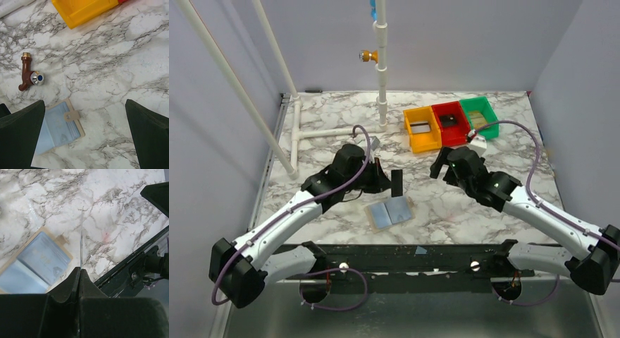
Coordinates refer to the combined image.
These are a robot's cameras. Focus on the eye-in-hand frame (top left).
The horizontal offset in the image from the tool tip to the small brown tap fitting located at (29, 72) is 15.0 cm left.
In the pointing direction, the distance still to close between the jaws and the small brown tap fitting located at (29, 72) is 17.6 cm.
